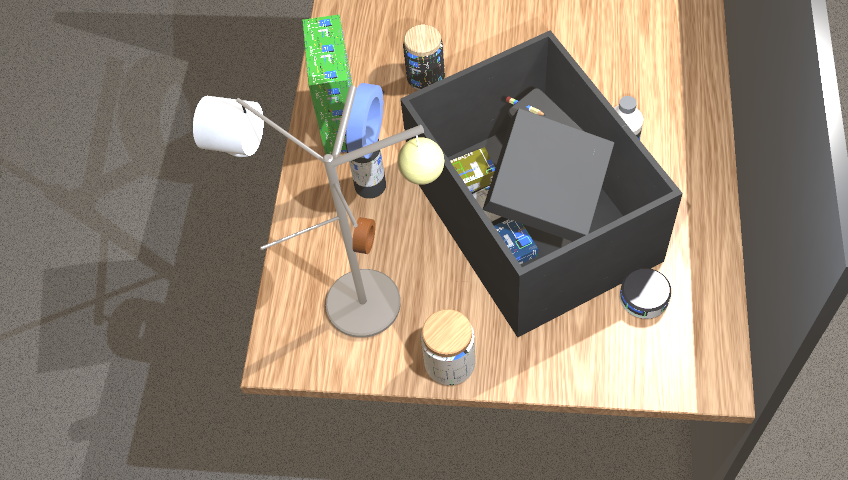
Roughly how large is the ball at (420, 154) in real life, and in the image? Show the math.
Real size ~ 6.4 cm
Opposite edges: (420, 138), (420, 184)
Apparent size = 184 - 138 = 46 px
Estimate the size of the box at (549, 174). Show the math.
Real size ~ 17.8 cm
Opposite edges: (532, 226), (566, 125)
Apparent size = sqrt((566 - 532)**2 + (226 - 125)**2) = 107 px
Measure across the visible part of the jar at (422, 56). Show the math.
Real size ~ 7.5 cm
Opposite edges: (404, 58), (443, 55)
Apparent size = sqrt((443 - 404)**2 + (58 - 55)**2) = 39 px
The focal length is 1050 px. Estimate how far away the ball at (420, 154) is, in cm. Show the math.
Depth = focal length * real size / apparent size = 1050 * 6.4 / 46 = 146.1 cm
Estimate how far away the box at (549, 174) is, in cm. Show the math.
Depth = focal length * real size / apparent size = 1050 * 17.8 / 107 = 174.7 cm
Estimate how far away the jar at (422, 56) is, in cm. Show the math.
Depth = focal length * real size / apparent size = 1050 * 7.5 / 39 = 201.9 cm
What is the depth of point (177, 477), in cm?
235.0
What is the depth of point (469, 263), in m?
1.877
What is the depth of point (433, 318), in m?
1.687
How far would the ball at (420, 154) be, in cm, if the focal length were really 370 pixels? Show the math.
Depth = focal length * real size / apparent size = 370 * 6.4 / 46 = 51.5 cm
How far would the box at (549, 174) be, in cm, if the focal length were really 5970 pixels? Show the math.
Depth = focal length * real size / apparent size = 5970 * 17.8 / 107 = 993.1 cm
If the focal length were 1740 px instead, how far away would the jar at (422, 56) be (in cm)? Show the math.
Depth = focal length * real size / apparent size = 1740 * 7.5 / 39 = 334.6 cm
